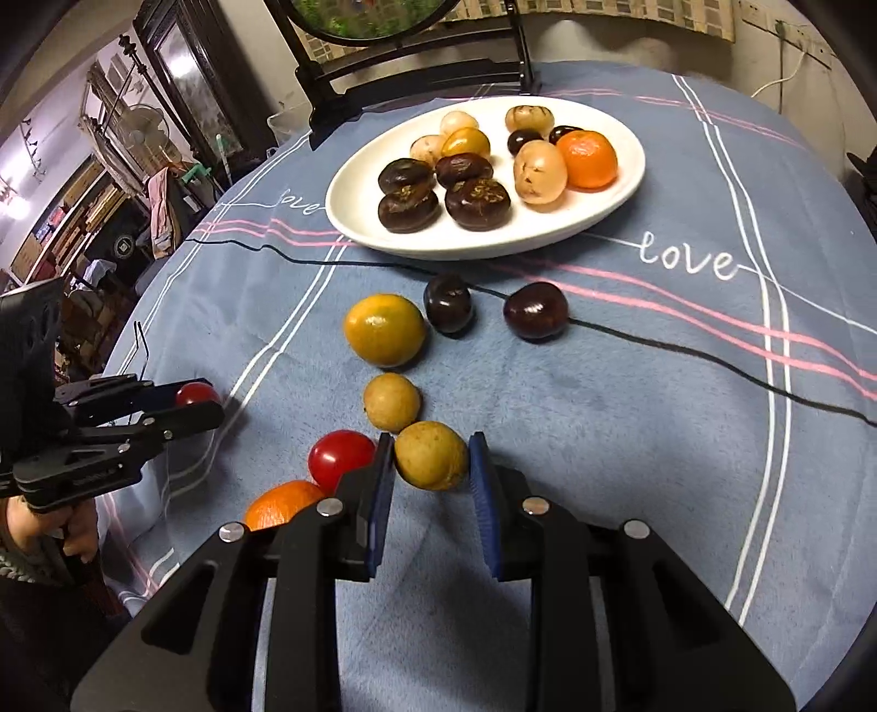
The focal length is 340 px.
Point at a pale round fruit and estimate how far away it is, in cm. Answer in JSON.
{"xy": [391, 398], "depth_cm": 15.2}
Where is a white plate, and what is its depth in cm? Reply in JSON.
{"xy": [354, 194], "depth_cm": 26.5}
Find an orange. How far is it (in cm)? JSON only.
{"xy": [589, 154], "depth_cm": 17.7}
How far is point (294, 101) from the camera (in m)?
1.136
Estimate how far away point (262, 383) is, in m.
0.208
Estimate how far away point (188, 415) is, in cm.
15.2
